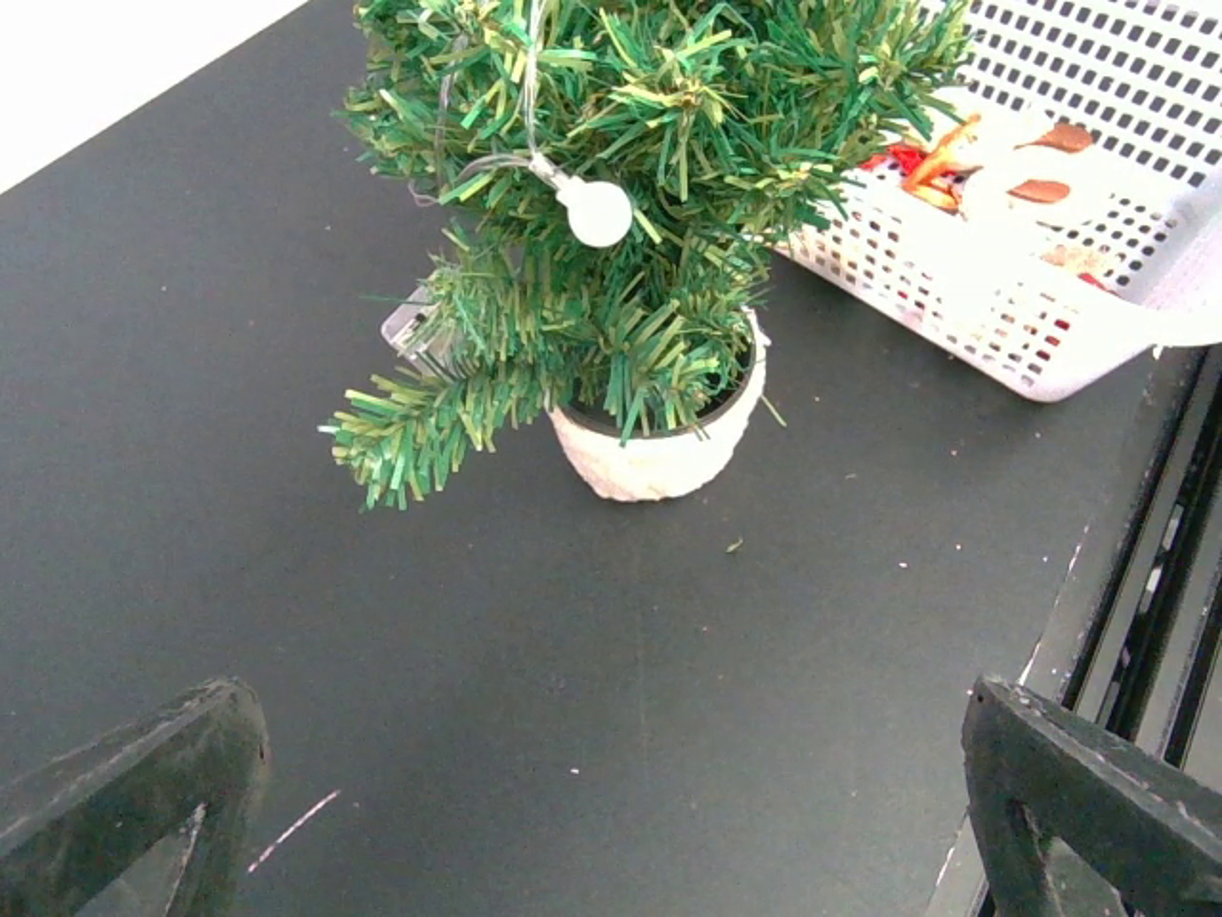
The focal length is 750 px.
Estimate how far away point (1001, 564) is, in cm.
34.1
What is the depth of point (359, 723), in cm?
31.9
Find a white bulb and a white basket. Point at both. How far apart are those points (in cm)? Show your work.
White bulb: pixel (600, 209), depth ≈ 18.1 cm
White basket: pixel (1121, 67), depth ≈ 44.0 cm
Gap in the image plane ≈ 35.0 cm
Depth gap = 44.0 − 18.1 = 25.9 cm
Straight-line distance = √(gap in the image plane² + depth gap²) = √(35.0² + 25.9²) = 43.5 cm
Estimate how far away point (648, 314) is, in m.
0.22
